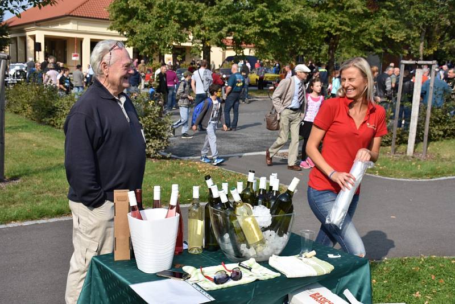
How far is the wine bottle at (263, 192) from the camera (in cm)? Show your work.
Edges: (264, 176), (262, 205)
Actual size ≈ 18.7 cm
Size in the image = √((264 − 262)² + (205 − 176)²) = 29 px
Focal length ≈ 520 px
Distance from the camera = focal length × actual size / size in the image = 520 × 18.7 / 29 = 335.3 cm
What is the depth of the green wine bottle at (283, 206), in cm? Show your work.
Edges: (294, 177), (279, 236)
Actual size ≈ 38.2 cm
Size in the image = √((294 − 279)² + (236 − 177)²) = 61 px
Distance from the camera = focal length × actual size / size in the image = 520 × 38.2 / 61 = 325.6 cm
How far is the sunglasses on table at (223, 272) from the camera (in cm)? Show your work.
Edges: (203, 277), (240, 269)
Actual size ≈ 20.2 cm
Size in the image = √((240 − 203)² + (277 − 269)²) = 38 px
Distance from the camera = focal length × actual size / size in the image = 520 × 20.2 / 38 = 276.4 cm
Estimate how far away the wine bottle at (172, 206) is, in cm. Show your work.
Edges: (176, 190), (169, 217)
Actual size ≈ 16.1 cm
Size in the image = √((176 − 169)² + (217 − 190)²) = 28 px
Distance from the camera = focal length × actual size / size in the image = 520 × 16.1 / 28 = 299.0 cm
